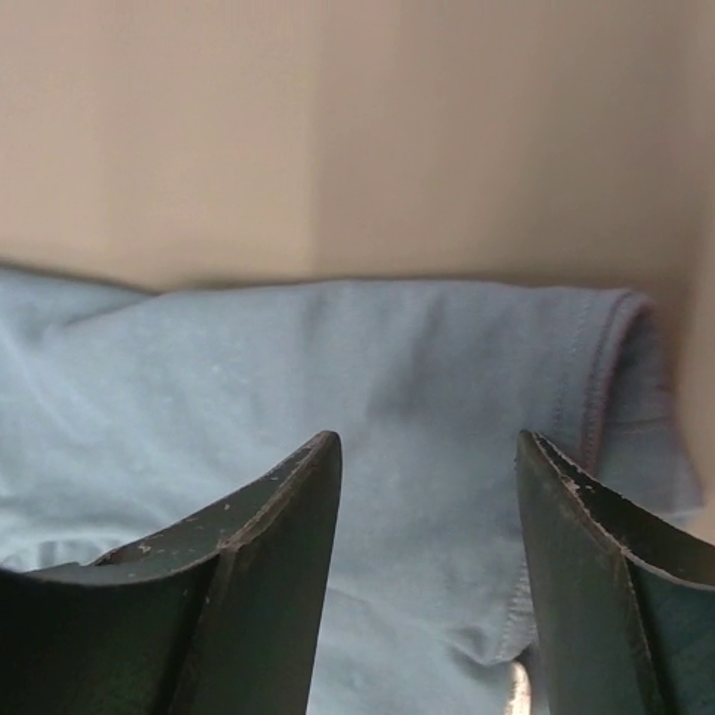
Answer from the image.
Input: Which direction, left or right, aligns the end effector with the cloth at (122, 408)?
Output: Left.
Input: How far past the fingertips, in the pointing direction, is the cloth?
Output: Looks like 3.8 centimetres.
